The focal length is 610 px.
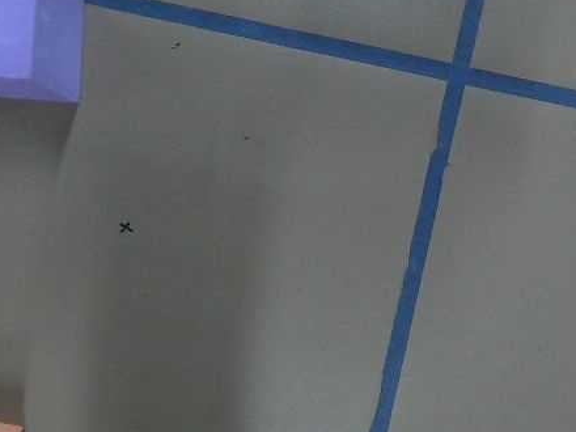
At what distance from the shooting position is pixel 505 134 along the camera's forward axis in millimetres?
342

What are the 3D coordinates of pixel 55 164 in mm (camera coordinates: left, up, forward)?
(132, 29, 350)

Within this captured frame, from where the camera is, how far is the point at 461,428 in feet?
1.12

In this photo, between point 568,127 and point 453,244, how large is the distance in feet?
0.30

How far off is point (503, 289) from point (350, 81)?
148 mm

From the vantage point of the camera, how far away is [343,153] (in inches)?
13.57

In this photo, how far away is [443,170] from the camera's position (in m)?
0.34

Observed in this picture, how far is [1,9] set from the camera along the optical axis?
0.29m

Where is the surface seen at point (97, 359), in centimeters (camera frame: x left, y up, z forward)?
(10.9, -8.2, 34.9)

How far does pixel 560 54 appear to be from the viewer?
341mm

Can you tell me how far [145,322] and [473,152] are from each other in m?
0.21

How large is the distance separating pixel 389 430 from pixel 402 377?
0.03 meters

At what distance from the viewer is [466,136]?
343 millimetres

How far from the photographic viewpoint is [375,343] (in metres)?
0.34

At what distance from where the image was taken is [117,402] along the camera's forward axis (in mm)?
348

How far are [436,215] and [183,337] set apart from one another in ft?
0.53

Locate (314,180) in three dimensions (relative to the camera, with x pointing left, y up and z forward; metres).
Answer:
(-0.015, 0.020, 0.345)
